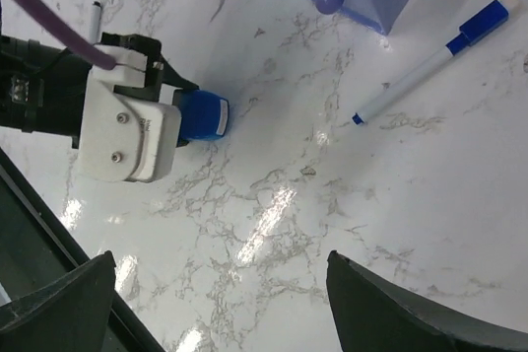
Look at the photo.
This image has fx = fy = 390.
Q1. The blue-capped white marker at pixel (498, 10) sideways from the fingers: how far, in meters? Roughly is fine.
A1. For the blue-capped white marker at pixel (498, 10): 0.17 m to the right.

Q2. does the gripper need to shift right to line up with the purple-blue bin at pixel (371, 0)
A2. Yes.

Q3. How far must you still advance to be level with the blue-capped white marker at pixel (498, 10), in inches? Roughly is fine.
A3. I'd say 6 in.

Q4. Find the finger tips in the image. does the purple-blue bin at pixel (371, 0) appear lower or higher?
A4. In the image, the purple-blue bin at pixel (371, 0) appears higher than the finger tips.

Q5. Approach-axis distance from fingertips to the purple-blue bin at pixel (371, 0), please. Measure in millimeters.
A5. Something like 156 mm.

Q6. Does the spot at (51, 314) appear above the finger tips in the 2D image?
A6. No.

